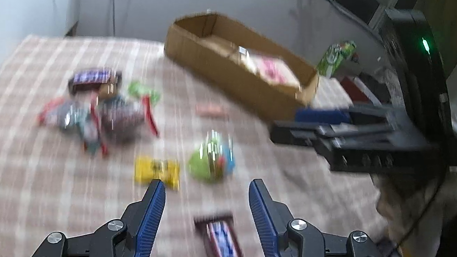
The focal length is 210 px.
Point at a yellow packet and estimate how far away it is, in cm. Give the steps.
Pixel: (157, 170)
Edge pixels: (134, 169), (179, 175)
Apparent size = sqrt((179 - 134)^2 + (175 - 169)^2) = 45 px
True size ≈ 4.7 cm
Depth = focal length * true size / apparent size = 210 * 4.7 / 45 = 21.9 cm
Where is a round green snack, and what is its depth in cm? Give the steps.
Pixel: (211, 162)
Edge pixels: (196, 148), (231, 172)
Apparent size = sqrt((231 - 196)^2 + (172 - 148)^2) = 42 px
True size ≈ 4.7 cm
Depth = focal length * true size / apparent size = 210 * 4.7 / 42 = 23.5 cm
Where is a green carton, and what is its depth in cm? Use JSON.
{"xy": [336, 57], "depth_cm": 83.9}
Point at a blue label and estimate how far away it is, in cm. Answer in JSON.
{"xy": [223, 249], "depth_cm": 16.2}
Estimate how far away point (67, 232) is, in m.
0.145
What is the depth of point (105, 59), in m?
0.310
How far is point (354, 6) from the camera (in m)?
1.389
